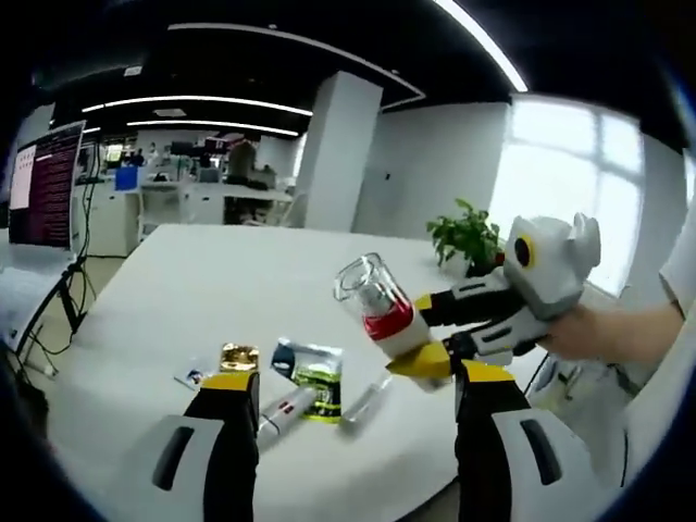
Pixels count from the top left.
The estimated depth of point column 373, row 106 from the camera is 107.8 in.
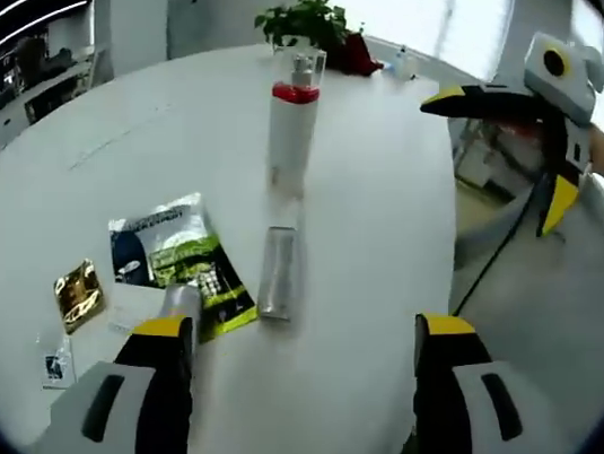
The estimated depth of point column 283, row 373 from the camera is 6.3 in.
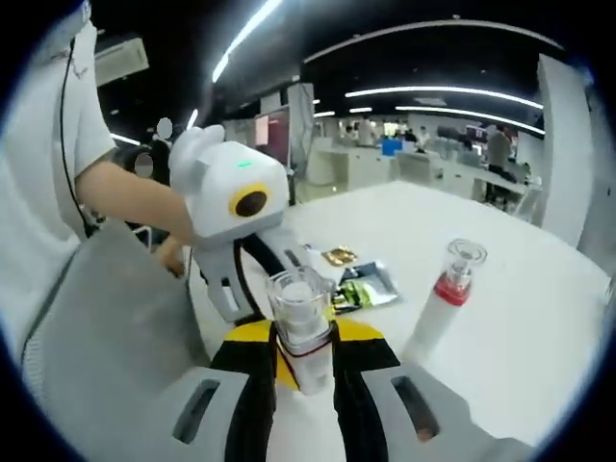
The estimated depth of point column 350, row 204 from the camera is 29.8 in.
